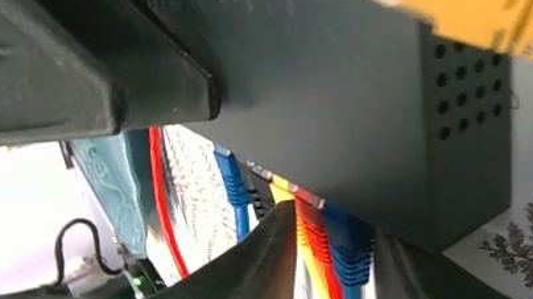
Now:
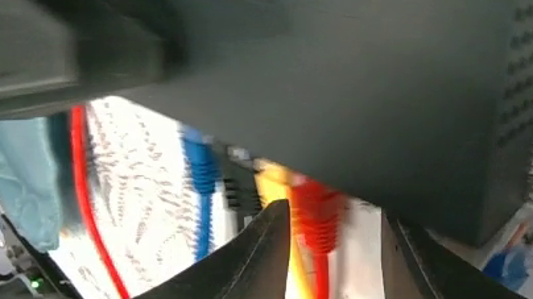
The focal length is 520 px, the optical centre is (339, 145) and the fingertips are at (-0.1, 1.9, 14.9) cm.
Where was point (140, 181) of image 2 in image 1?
[207, 204]
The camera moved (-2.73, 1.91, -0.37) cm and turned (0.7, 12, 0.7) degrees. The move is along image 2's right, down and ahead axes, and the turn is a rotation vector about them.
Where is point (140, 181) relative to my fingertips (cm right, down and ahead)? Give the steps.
In image 1: (207, 204)
Lens distortion: small
With the camera's turn undone = (207, 204) rotated by (-0.7, -12, -0.7) degrees = (83, 218)
Shift in x = 83 - 140 = -57 px
Pixels from centre = 83 - 339 = -256 px
Depth = (focal length * move right - pixels from centre * move ahead) / shift = (520 * (-2.73) - (-256) * (-0.37)) / (-57) = (-1419.6 - 94.72) / (-57) = -1514.32 / (-57) = 26.6 cm
Right of the camera = (x - centre x) * depth / focal length = (140 - 339) * 26.6 / 520 = -10.2 cm
Down from the camera = (y - centre y) * depth / focal length = (181 - 145) * 26.6 / 520 = 1.8 cm
From the fingertips = (right, down, depth) - fingertips = (-10.2, 1.8, 26.6) - (-0.1, 1.9, 14.9) = (-10.1, -0.1, 11.7) cm
Between the fingers? no
